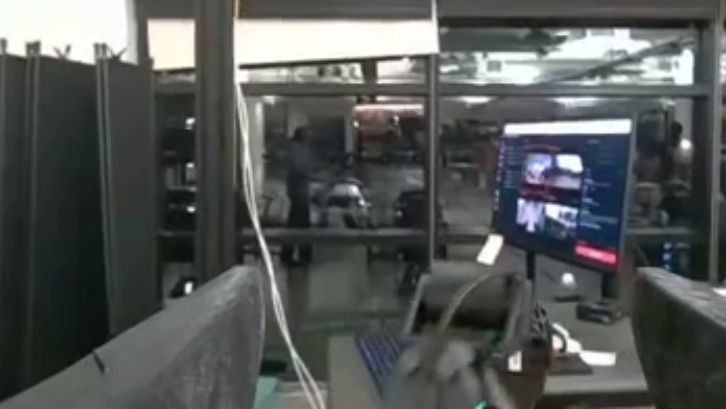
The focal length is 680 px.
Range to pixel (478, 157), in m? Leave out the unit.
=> 3.796
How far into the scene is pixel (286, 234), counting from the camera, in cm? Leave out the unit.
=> 388.9
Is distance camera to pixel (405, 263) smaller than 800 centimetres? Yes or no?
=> Yes.
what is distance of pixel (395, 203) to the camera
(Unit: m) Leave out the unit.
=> 3.848
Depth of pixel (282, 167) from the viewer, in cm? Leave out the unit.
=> 387.5
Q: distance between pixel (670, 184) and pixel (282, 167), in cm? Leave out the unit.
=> 223.0
